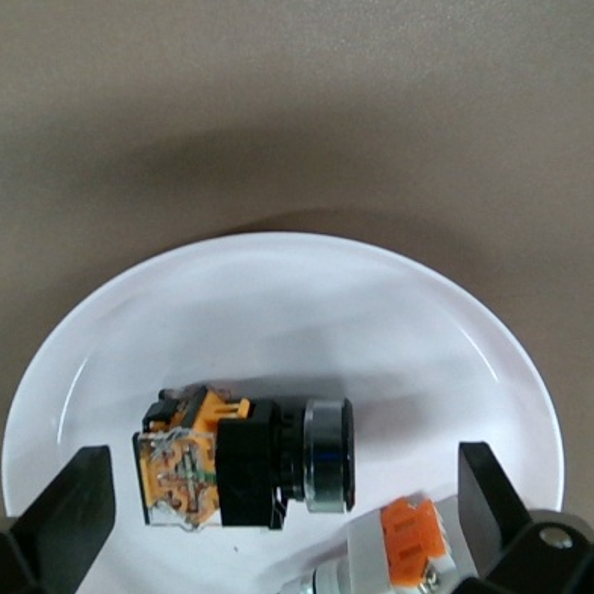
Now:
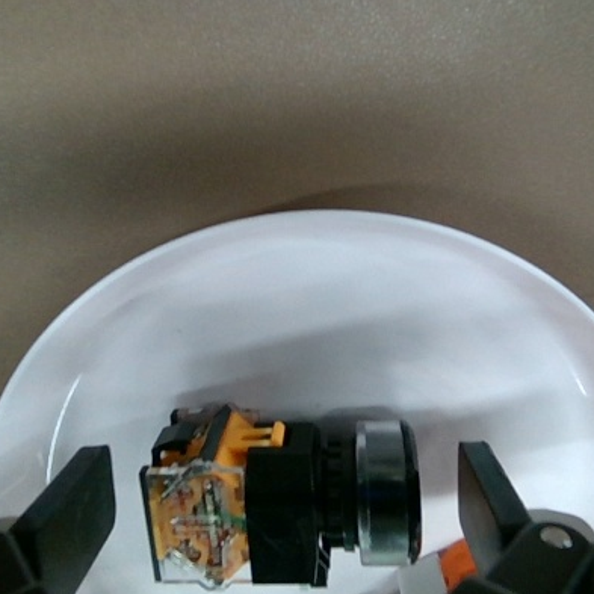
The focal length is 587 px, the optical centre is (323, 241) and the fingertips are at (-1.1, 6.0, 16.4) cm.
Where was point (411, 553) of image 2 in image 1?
[346, 502]
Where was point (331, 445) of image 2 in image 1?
[286, 417]
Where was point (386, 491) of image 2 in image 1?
[327, 454]
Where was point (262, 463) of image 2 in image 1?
[230, 432]
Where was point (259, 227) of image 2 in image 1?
[230, 244]
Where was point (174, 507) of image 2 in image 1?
[160, 464]
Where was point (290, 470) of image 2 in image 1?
[252, 438]
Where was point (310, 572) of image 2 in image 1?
[267, 517]
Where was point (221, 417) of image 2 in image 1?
[199, 396]
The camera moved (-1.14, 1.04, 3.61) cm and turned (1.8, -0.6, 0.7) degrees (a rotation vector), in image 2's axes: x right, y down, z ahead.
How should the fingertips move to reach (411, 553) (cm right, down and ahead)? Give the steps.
Match in image 1: (346, 502)
Lens distortion: small
Without the rotation = (346, 502) rotated by (-1.8, 0.6, -0.7) degrees = (356, 524)
Parallax in x = 356 - 411 = -55 px
Pixels from centre = 356 - 323 = 33 px
Depth = (focal length · move right - pixels from centre · move ahead) / parallax = (587 · (-1.14) - 33 · 3.61) / (-55) = (-669.18 - 119.13) / (-55) = -788.31 / (-55) = 14.3 cm
Right of the camera = (x - centre x) · depth / focal length = (411 - 323) · 14.3 / 587 = 2.1 cm
Down from the camera = (y - centre y) · depth / focal length = (553 - 241) · 14.3 / 587 = 7.6 cm
From the fingertips = (right, down, depth) - fingertips = (2.1, 7.6, 14.3) - (-1.1, 6.0, 16.4) = (3.2, 1.6, -2.1) cm
If I closed now, would that point be between the fingertips? maybe
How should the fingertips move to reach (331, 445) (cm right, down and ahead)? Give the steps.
Match in image 1: (286, 417)
Lens distortion: small
Without the rotation = (286, 417) rotated by (-1.8, 0.6, -0.7) degrees = (294, 438)
Parallax in x = 294 - 331 = -37 px
Pixels from centre = 294 - 323 = -29 px
Depth = (focal length · move right - pixels from centre · move ahead) / parallax = (587 · (-1.14) - (-29) · 3.61) / (-37) = (-669.18 - (-104.69)) / (-37) = -564.49 / (-37) = 15.3 cm
Right of the camera = (x - centre x) · depth / focal length = (331 - 323) · 15.3 / 587 = 0.2 cm
Down from the camera = (y - centre y) · depth / focal length = (445 - 241) · 15.3 / 587 = 5.3 cm
From the fingertips = (right, down, depth) - fingertips = (0.2, 5.3, 15.3) - (-1.1, 6.0, 16.4) = (1.3, -0.7, -1.1) cm
If I closed now, would that point be between the fingertips? yes
